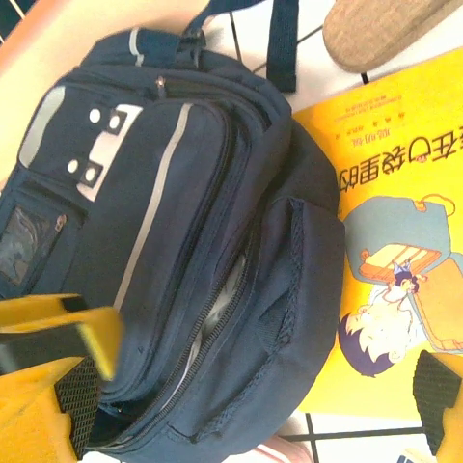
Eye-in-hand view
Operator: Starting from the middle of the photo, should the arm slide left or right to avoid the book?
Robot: left
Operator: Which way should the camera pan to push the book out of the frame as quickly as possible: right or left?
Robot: left
